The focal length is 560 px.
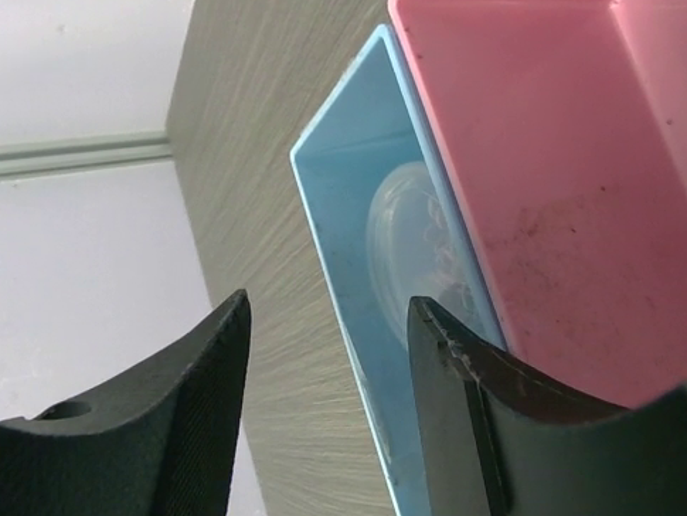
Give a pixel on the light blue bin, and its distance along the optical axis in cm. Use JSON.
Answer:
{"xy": [344, 210], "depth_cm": 18.4}

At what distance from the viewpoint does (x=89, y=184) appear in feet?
2.143

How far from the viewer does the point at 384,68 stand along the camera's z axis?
0.142 m

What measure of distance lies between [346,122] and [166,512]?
0.403 feet

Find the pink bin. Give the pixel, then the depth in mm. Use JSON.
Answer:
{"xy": [574, 175], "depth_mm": 125}

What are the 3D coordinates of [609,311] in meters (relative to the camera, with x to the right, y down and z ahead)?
(0.057, 0.011, 0.119)

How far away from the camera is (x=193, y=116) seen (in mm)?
553

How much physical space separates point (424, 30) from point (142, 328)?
0.584 metres

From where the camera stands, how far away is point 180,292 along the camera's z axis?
0.659 metres

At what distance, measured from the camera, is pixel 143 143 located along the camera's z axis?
0.677 meters

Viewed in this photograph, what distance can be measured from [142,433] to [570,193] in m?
0.101

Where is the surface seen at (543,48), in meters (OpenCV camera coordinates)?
(0.048, -0.051, 0.132)

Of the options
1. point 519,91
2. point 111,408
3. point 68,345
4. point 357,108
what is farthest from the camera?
point 68,345

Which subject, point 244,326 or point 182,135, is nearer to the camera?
point 244,326

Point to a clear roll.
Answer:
(411, 231)

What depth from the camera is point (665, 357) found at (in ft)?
0.401

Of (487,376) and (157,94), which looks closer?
(487,376)

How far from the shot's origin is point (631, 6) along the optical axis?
5.49 inches

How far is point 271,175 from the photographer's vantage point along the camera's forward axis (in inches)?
15.60

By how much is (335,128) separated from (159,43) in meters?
0.430
